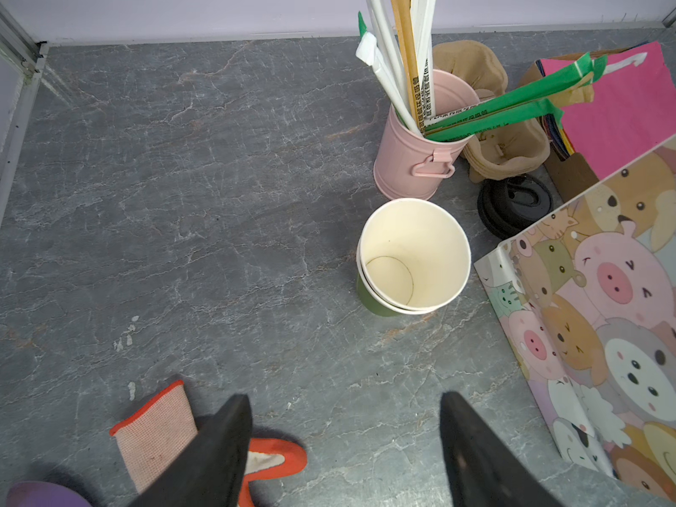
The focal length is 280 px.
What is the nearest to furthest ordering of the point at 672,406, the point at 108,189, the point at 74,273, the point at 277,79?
the point at 672,406 < the point at 74,273 < the point at 108,189 < the point at 277,79

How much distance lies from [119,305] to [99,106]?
279 millimetres

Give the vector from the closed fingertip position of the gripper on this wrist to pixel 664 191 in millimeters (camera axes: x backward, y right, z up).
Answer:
(-60, 180, 82)

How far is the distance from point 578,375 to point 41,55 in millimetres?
788

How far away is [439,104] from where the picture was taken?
330 mm

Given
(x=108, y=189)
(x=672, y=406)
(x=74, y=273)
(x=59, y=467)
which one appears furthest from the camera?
(x=108, y=189)

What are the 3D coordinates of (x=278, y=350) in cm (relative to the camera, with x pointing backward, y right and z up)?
(-31.4, -6.5, -9.9)

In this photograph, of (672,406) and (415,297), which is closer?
(672,406)

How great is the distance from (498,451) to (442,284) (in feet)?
0.637

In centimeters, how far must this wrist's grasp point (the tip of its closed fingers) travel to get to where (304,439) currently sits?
23.4

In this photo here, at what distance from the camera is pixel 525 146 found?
0.373 metres

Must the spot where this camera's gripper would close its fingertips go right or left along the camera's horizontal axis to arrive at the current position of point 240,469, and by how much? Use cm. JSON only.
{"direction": "left", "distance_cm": 3.0}

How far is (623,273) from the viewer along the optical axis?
0.186 metres

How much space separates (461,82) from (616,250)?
0.698ft

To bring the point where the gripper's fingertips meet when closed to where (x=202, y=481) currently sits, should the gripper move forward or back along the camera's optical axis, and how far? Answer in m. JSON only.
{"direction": "back", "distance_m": 0.030}

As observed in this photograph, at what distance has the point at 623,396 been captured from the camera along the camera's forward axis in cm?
20.9

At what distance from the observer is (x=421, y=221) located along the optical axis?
0.257 m

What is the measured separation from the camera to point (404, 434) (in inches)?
11.66

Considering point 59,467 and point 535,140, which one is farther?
point 535,140

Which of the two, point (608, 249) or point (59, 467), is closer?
point (608, 249)

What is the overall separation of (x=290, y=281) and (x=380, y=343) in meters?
0.124

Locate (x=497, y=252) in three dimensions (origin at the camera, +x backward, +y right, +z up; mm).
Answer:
(-309, 173, 1)

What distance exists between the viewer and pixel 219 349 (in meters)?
0.311

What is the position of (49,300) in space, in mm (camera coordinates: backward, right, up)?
(-316, -319, -48)

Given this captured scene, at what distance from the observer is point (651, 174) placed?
16.1 centimetres

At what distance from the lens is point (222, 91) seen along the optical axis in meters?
0.423

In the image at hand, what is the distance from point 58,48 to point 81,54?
37 millimetres
